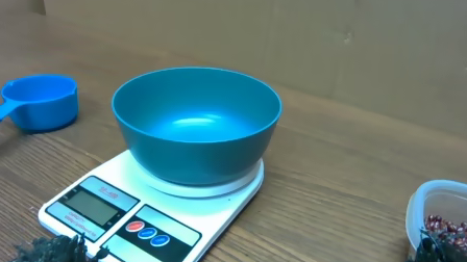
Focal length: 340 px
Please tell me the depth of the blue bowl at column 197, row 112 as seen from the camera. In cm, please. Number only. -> 42.0
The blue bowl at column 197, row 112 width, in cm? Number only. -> 13.4
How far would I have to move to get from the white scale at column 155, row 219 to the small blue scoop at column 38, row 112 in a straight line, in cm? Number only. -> 23.8
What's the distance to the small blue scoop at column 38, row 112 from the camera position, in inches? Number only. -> 16.6
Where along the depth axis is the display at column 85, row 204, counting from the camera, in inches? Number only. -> 12.4
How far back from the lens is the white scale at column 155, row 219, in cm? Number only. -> 30.5
